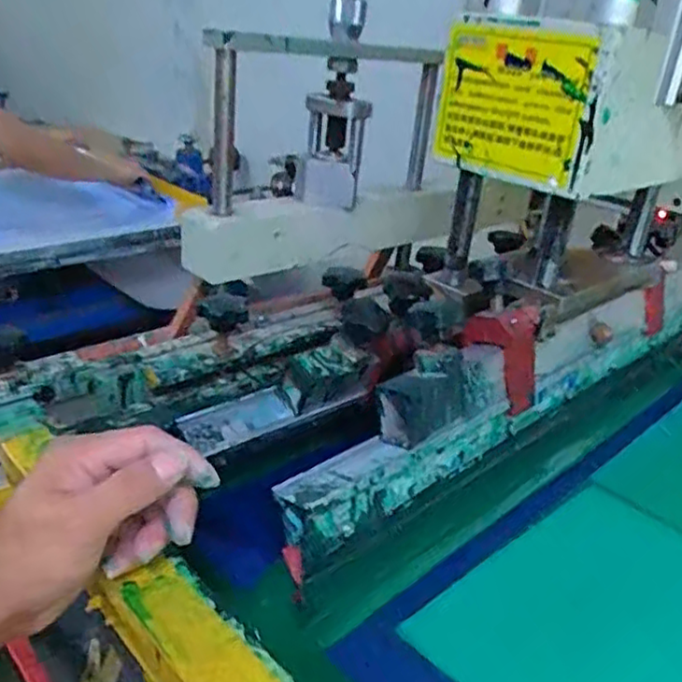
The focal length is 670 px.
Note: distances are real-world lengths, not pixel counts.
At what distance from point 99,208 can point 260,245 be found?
1.072 metres

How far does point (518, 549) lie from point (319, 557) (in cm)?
19.8

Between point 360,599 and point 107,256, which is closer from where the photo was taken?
point 360,599

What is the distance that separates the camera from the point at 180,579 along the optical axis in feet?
1.215

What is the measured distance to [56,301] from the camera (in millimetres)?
1699

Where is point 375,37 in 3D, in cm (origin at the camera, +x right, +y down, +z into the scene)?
(3.5, -30.8, 68.0)

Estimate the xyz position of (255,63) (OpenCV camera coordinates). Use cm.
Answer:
(-7.8, -25.2, 60.8)

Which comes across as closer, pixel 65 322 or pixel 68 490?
pixel 68 490

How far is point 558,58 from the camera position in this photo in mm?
429

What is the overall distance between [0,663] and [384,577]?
0.879 meters

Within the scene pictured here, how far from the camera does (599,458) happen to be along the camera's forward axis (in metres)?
0.644

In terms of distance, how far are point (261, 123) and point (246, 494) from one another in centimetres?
39.1

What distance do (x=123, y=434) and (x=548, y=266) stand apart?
32.8cm

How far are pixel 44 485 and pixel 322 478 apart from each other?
0.154m

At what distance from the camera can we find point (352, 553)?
0.411 meters

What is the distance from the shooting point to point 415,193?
860 millimetres

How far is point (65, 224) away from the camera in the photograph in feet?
5.569

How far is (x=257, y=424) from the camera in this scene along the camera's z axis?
50.2 centimetres

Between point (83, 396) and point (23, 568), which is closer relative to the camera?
point (23, 568)

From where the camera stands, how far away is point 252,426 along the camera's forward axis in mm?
502

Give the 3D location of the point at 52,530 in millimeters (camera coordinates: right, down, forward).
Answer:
(-137, 90, 318)

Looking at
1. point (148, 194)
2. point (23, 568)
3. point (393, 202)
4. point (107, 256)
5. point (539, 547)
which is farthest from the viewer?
point (148, 194)

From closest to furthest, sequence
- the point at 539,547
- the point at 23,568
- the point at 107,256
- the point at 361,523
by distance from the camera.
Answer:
1. the point at 23,568
2. the point at 361,523
3. the point at 539,547
4. the point at 107,256
